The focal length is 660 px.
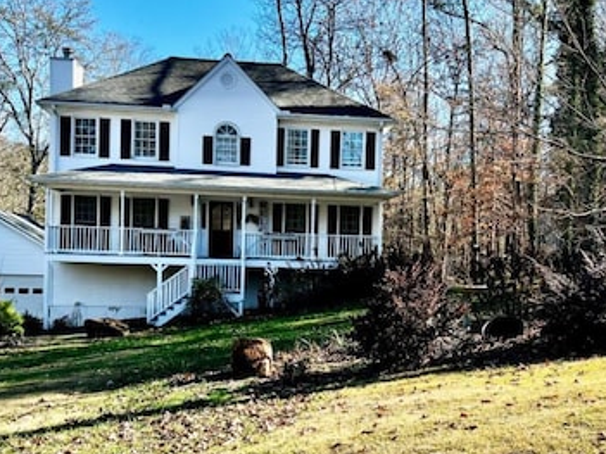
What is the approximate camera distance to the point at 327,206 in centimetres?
2299

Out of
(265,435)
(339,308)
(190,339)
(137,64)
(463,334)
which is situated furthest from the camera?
(137,64)

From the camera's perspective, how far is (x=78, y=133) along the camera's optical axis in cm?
2293

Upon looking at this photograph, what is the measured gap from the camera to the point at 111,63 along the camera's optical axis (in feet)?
129

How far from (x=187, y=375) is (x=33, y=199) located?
30831mm

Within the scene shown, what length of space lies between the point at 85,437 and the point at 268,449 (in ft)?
8.75

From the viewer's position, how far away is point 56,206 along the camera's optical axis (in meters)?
22.1

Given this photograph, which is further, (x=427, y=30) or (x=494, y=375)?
(x=427, y=30)

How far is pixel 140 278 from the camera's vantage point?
22474mm

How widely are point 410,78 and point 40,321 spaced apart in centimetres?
1800

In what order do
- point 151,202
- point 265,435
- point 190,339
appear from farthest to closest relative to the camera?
point 151,202
point 190,339
point 265,435

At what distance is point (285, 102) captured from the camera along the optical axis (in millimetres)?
23966

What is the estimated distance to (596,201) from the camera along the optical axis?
14.1 meters

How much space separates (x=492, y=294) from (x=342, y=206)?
26.5 feet

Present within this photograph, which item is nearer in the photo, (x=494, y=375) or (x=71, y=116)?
(x=494, y=375)

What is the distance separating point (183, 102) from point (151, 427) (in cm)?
1604

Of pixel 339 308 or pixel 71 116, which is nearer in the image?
pixel 339 308

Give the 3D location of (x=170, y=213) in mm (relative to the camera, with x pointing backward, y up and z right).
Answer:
(-22709, 428, -4413)

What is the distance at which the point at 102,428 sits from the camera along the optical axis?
843 centimetres

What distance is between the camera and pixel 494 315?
1216 cm

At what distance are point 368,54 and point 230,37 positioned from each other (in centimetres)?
925

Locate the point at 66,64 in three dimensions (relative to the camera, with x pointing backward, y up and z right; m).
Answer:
(-24.98, 5.77, -8.43)

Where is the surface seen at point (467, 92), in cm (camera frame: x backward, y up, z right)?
(-2548, 514, 632)
